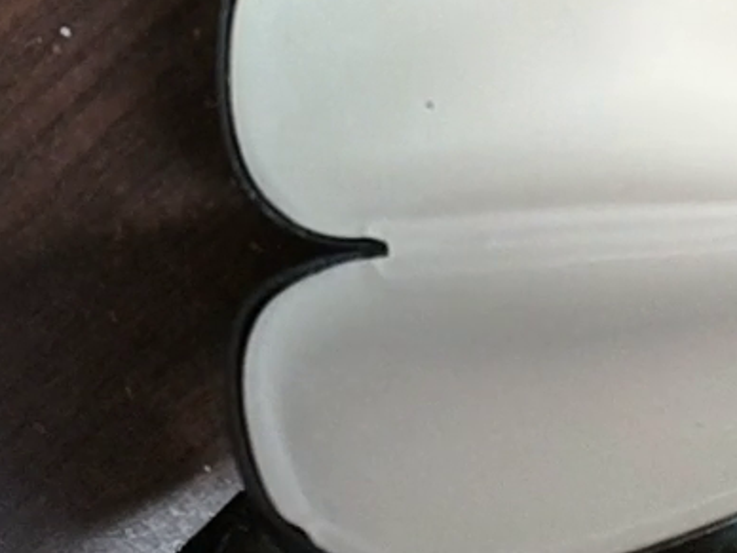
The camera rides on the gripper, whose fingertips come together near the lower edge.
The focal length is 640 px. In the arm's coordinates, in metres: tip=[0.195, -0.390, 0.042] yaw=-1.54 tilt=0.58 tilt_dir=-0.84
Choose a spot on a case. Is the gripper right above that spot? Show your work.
Case: at (570, 114)
Going straight down, the gripper lands at: (387, 448)
Error right in the picture ≈ 0.026 m
Error up in the picture ≈ 0.066 m
Picture right, in the arm's axes = (cos(yaw), sin(yaw)) = (cos(-1.54), sin(-1.54)) = (0.031, -1.000)
Picture up, in the arm's axes = (-sin(yaw), cos(yaw)) = (1.000, 0.031)
Move = error right × picture right + error up × picture up = 0.026 × (0.031, -1.000) + 0.066 × (1.000, 0.031) = (0.067, -0.024) m
New position = tip + move = (0.195, -0.390) + (0.067, -0.024) = (0.262, -0.414) m
Distance to move = √(0.067² + (-0.024)²) = 0.071 m
Lined up (within 0.02 m)? 0.071 ≥ 0.02, so no
